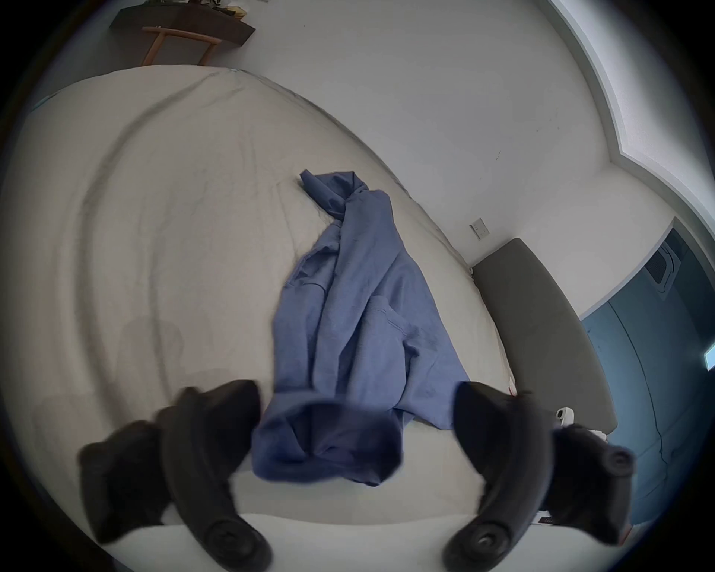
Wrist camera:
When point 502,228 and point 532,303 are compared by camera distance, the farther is point 502,228.
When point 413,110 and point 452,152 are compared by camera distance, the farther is point 452,152.
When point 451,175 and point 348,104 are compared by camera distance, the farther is point 451,175.
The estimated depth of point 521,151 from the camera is 91.1cm.
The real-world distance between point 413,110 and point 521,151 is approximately 76.5cm.
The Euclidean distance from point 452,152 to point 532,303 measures 103.4cm.
